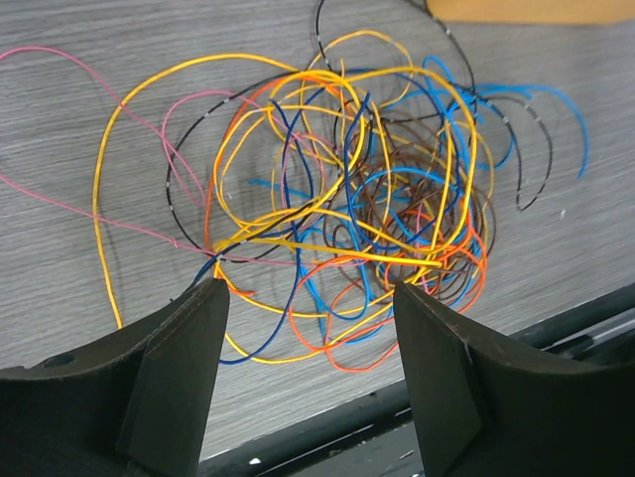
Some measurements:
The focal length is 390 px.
Operator: Please identify which of the spot at (587, 343) and the spot at (177, 25) is nearest the camera.
[A] the spot at (177, 25) [B] the spot at (587, 343)
Robot: A
Operator: Please identify which of the spot at (427, 343) and the spot at (571, 75) is nearest the camera.
[A] the spot at (571, 75) [B] the spot at (427, 343)
Robot: B
Operator: Please identify which of the spot at (586, 166) and the spot at (146, 421) is nearest the camera.
[A] the spot at (146, 421) [B] the spot at (586, 166)
Robot: A
